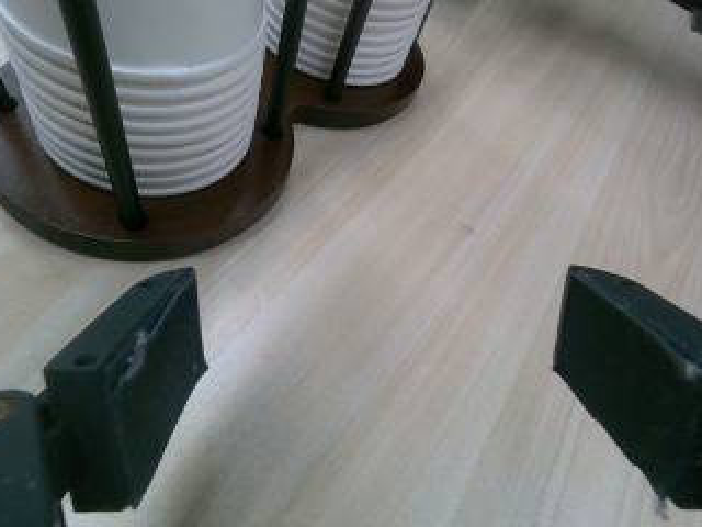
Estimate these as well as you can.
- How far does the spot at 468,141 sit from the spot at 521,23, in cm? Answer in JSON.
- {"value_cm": 15}
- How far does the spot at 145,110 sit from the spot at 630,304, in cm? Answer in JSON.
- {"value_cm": 12}
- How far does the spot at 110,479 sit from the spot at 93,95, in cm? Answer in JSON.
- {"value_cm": 8}
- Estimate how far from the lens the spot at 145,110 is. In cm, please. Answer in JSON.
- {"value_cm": 12}
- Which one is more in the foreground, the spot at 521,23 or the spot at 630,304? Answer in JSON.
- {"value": "spot at 630,304"}
